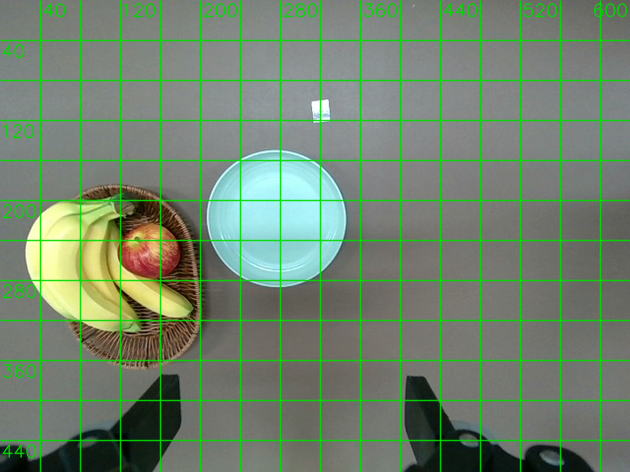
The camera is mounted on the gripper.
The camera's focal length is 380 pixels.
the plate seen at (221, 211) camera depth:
55.5 centimetres
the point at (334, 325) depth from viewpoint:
60.3 centimetres
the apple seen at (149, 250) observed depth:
50.0 centimetres
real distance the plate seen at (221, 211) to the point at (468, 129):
37.4 centimetres
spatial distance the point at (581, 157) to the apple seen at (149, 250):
62.6 centimetres
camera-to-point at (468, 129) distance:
54.5 centimetres
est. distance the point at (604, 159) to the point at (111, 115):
71.8 centimetres
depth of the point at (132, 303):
58.0 centimetres
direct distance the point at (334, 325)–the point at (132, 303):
31.2 centimetres
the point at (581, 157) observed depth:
55.5 centimetres
